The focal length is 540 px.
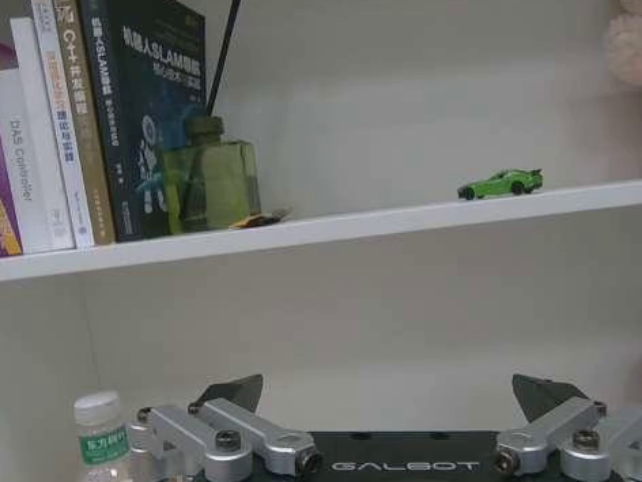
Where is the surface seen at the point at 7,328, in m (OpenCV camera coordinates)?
(-0.314, 0.089, 0.556)

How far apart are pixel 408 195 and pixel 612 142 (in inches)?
10.68

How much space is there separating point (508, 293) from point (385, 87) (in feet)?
1.009

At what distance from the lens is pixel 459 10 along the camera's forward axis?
2.167 feet

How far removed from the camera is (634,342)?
2.226 feet

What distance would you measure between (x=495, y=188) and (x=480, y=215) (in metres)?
0.075

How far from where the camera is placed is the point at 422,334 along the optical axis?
69.3 cm

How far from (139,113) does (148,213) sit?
96mm

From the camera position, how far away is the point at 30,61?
50.6 centimetres

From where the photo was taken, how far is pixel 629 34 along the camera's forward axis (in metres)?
0.548

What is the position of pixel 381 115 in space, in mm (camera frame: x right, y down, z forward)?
(77, -158, 676)

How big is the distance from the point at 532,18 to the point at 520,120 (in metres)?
0.126

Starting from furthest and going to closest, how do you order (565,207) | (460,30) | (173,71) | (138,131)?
(460,30)
(173,71)
(138,131)
(565,207)

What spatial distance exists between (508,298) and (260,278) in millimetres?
324

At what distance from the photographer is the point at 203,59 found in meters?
0.672

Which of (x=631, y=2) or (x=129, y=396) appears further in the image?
(x=129, y=396)

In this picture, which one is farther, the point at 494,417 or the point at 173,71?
the point at 494,417

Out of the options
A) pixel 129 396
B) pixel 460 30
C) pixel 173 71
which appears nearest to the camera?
pixel 173 71

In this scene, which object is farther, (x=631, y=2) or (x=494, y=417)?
(x=494, y=417)

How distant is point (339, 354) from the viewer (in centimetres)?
70.1

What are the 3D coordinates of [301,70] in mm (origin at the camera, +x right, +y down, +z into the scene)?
(-24, -212, 677)

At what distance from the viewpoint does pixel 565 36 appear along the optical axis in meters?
0.656

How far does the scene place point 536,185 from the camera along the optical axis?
497 mm
